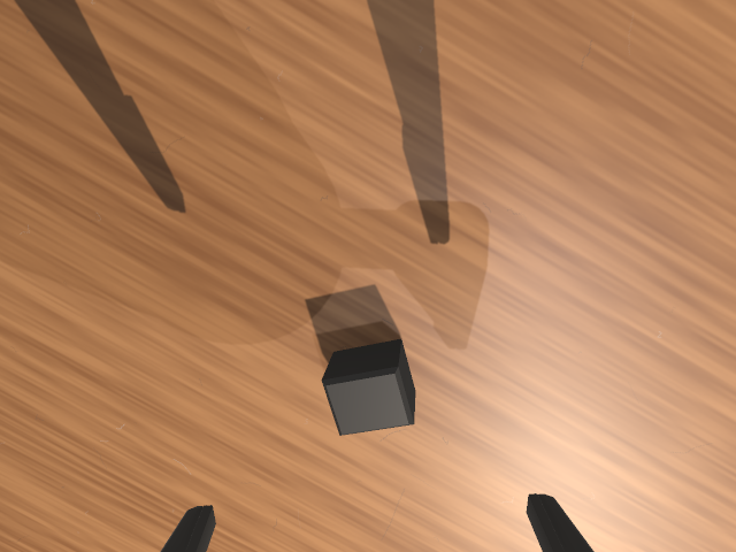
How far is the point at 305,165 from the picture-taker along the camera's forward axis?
0.15 metres

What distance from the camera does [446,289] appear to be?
0.506 feet

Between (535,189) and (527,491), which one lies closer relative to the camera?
(535,189)

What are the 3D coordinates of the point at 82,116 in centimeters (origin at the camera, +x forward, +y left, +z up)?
(15.2, 9.6, 5.4)

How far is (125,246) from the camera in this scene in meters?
0.16

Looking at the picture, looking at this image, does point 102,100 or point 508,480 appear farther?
point 508,480

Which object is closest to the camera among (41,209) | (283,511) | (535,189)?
(535,189)

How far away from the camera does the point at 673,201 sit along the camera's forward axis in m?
0.14

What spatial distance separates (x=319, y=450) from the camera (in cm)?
18.1

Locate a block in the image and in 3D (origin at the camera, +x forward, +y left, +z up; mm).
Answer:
(370, 388), at (143, -1, -36)

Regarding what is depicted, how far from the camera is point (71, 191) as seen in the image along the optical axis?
0.526 feet

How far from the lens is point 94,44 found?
0.14 metres

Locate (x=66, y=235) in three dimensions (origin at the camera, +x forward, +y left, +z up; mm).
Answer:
(166, 111, 15)

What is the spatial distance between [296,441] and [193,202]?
10.0 cm

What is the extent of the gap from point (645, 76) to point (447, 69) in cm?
5.6

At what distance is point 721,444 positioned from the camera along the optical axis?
0.522 ft

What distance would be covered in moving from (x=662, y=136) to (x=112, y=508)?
26.2 centimetres

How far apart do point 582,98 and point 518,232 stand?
4.3cm
